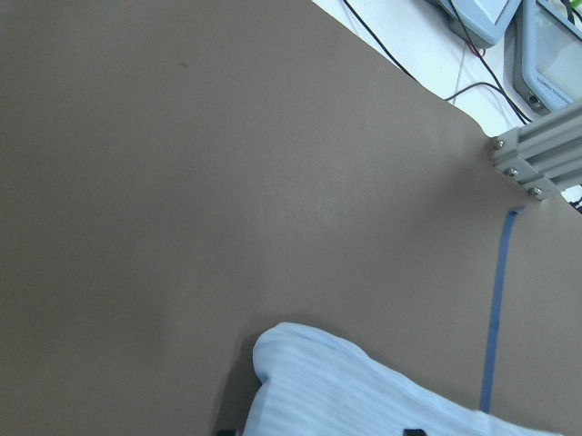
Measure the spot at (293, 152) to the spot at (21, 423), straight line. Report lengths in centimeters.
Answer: around 19.4 centimeters
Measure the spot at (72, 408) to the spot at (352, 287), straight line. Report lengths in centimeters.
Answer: around 15.9 centimeters
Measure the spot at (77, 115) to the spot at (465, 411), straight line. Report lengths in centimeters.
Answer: around 27.6 centimeters
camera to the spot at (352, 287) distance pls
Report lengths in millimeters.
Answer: around 261 millimeters
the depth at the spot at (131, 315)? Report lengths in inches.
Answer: around 7.8 inches
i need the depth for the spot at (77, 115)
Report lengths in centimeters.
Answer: around 21.1 centimeters
